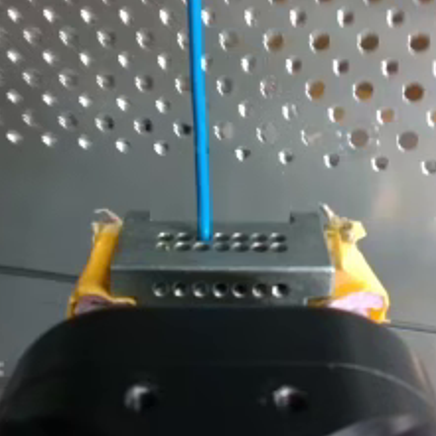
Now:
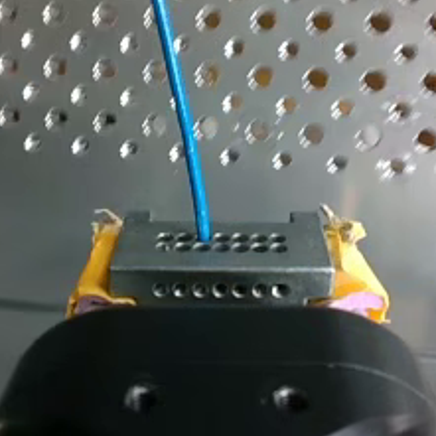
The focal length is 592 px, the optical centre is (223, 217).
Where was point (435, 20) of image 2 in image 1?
out of view
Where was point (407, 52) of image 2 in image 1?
out of view
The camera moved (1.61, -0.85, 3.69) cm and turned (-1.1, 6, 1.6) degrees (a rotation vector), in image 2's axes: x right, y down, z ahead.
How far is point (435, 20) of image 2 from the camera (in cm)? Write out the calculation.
In image 1: out of view, so can't triangulate
Depth ≈ 20.9 cm
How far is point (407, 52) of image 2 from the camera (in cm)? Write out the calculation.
In image 1: out of view, so can't triangulate
Depth ≈ 21.2 cm
